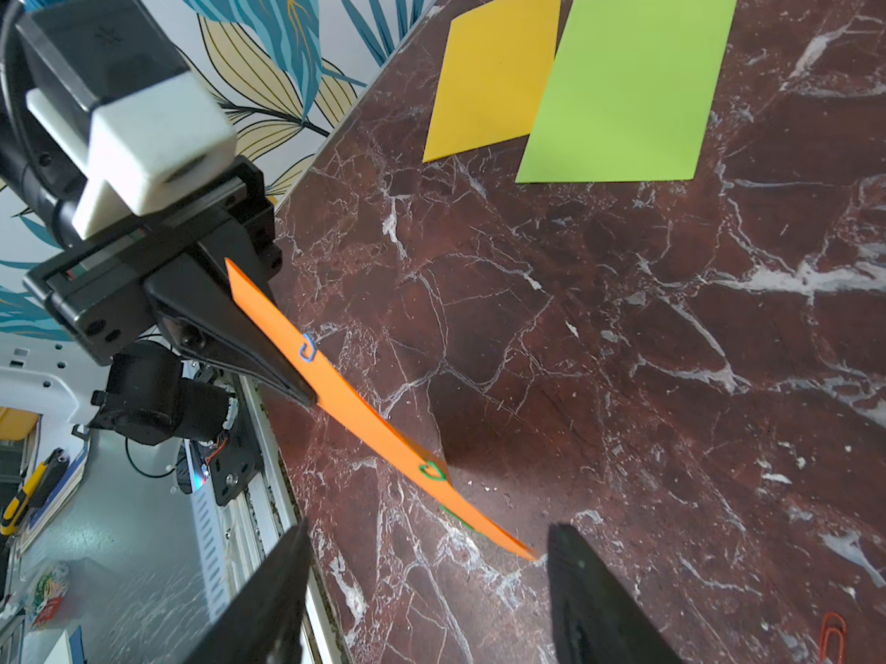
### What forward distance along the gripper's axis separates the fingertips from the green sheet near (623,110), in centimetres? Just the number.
34.3

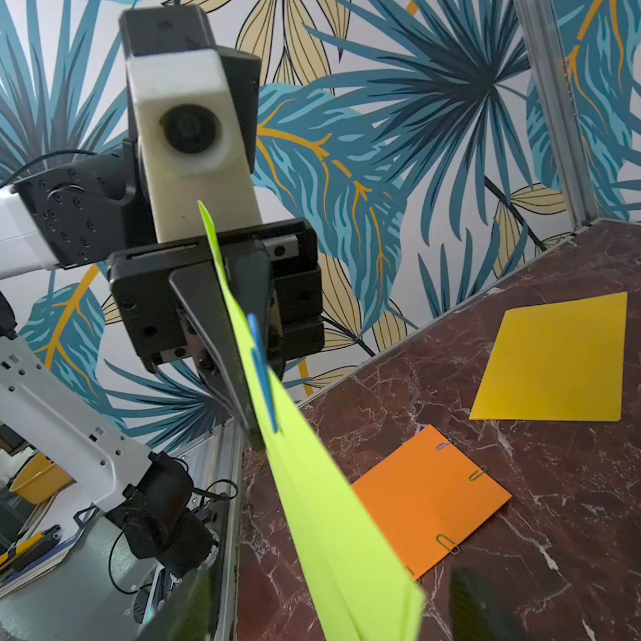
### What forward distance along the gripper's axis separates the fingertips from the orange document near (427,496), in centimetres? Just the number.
26.2

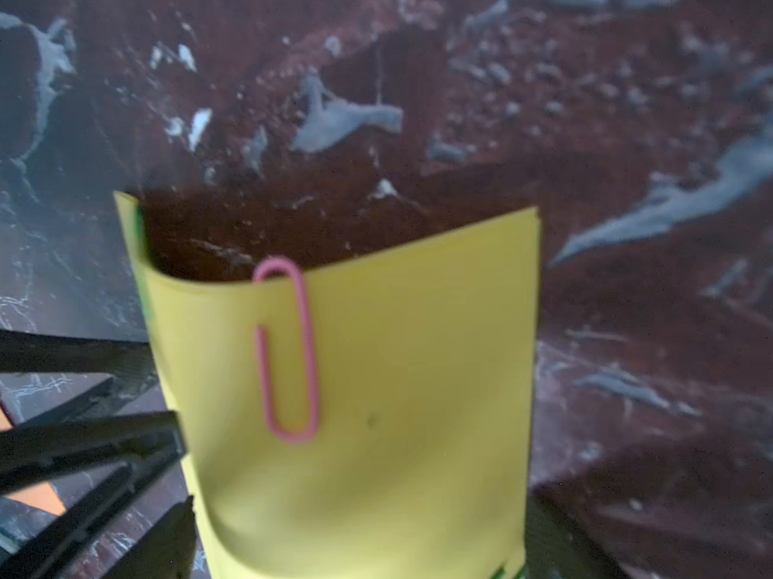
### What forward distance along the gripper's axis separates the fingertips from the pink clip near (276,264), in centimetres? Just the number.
3.2

